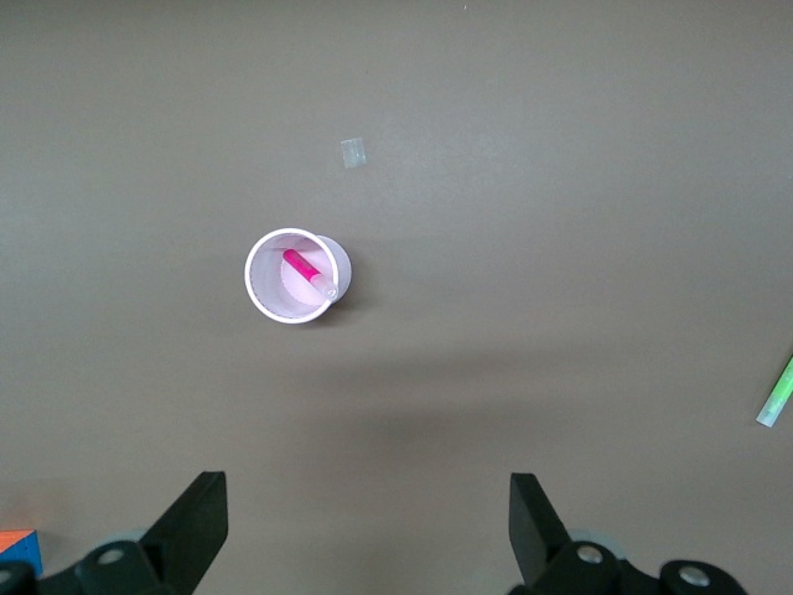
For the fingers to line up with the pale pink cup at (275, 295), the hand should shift 123 mm to the left.
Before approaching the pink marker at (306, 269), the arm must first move 85 mm to the left and 67 mm up.
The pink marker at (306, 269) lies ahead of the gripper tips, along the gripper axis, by 326 mm.
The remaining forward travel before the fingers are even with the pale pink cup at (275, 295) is 350 mm.
